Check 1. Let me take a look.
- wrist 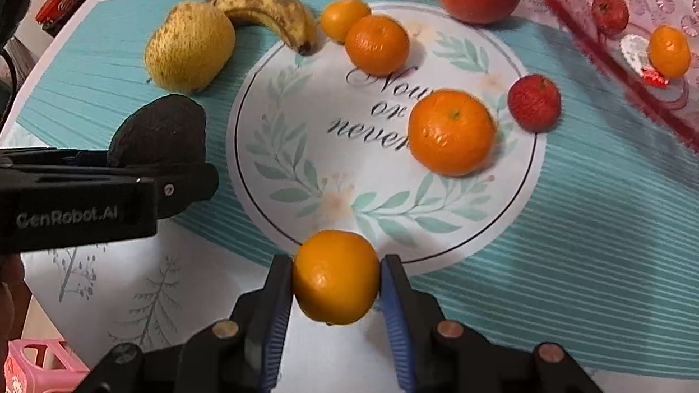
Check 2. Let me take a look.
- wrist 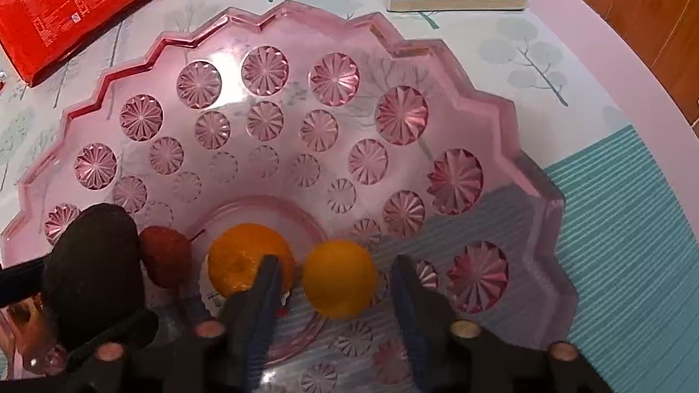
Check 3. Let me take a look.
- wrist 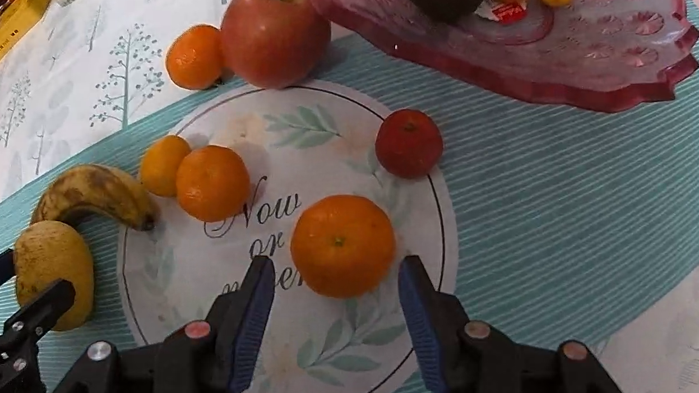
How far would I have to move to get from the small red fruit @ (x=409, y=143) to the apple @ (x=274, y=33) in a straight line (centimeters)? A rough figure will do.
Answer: 9 centimetres
